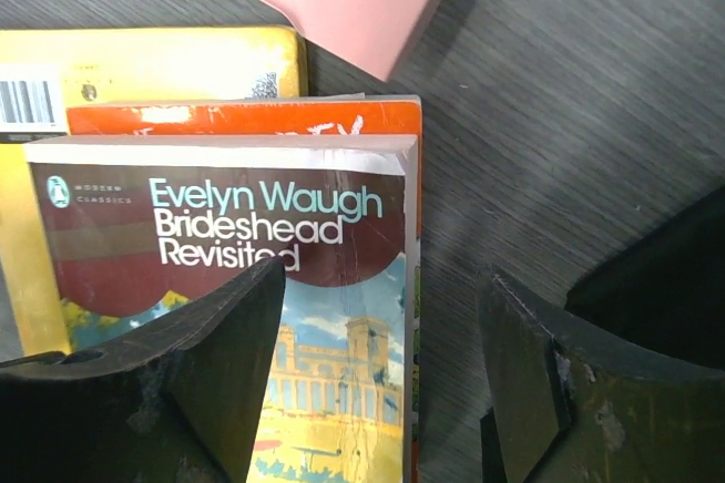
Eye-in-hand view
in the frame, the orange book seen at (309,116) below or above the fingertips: above
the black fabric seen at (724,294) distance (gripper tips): 13.6 cm
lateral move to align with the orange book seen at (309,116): 2.4 cm left
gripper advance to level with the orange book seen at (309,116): 5.2 cm
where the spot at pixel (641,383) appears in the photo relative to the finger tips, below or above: below
